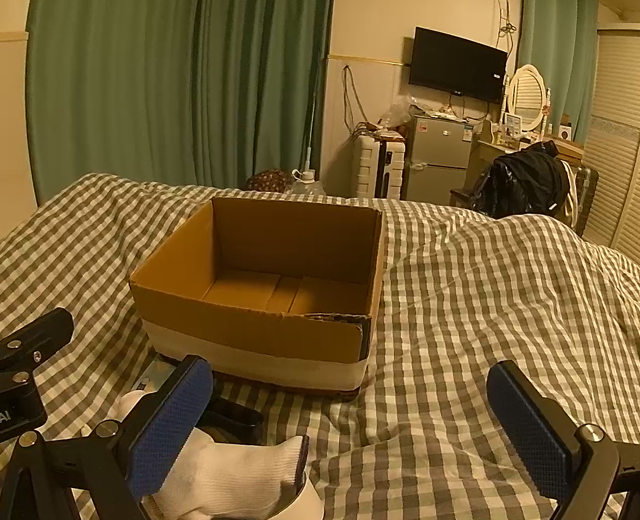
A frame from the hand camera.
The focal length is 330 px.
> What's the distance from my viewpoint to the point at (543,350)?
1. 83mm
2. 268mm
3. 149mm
2. 268mm
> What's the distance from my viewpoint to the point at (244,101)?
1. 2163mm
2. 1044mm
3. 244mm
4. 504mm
1. 2163mm
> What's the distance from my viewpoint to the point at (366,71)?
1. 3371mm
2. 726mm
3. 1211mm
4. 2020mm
4. 2020mm
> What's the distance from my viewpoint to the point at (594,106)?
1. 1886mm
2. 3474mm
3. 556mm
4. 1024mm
1. 1886mm
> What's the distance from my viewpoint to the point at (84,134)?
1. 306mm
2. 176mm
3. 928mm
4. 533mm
3. 928mm
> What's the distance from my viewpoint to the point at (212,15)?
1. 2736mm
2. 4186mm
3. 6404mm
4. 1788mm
4. 1788mm
